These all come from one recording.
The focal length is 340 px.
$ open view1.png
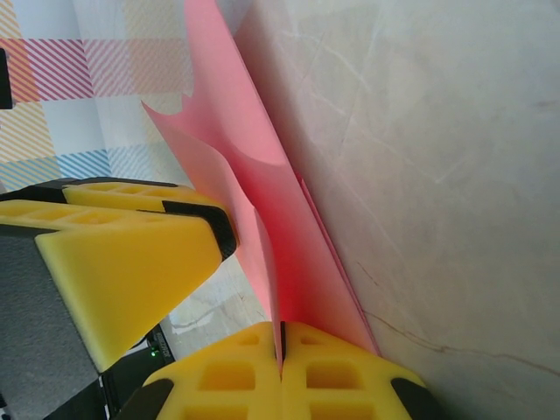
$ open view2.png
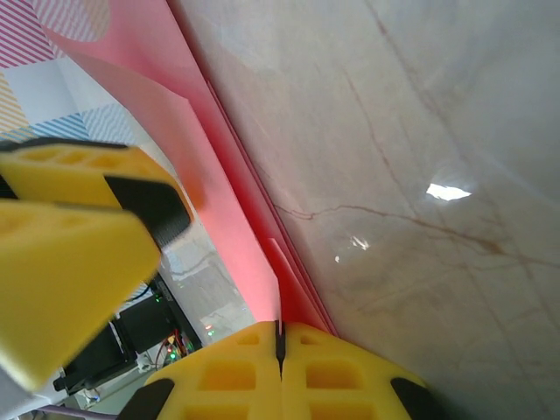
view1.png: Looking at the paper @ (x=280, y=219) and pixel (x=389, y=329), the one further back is the paper @ (x=280, y=219).
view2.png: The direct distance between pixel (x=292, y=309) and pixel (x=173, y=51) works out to 7.6 centimeters.
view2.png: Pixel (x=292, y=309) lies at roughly 9.1 centimeters from the camera.
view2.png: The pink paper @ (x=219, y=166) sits 9.3 centimeters from the camera.
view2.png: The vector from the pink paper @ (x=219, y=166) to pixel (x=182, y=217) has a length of 2.1 centimeters.
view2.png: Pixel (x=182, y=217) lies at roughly 10.2 centimeters from the camera.
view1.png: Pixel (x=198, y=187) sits 12.6 centimeters from the camera.
